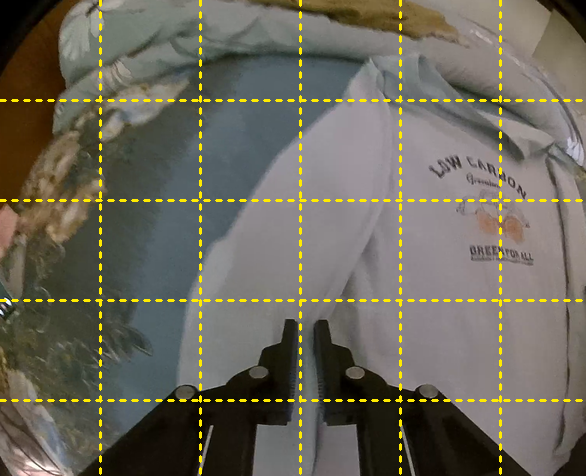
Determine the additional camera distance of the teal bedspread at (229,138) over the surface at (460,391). 9.5 cm.
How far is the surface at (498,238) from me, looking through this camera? 14.7 cm.
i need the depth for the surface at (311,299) 13.7 cm.
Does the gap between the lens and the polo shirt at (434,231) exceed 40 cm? No.
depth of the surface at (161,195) 18.3 cm.
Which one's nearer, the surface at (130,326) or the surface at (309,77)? The surface at (130,326).
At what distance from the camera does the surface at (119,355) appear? 13.0 cm.
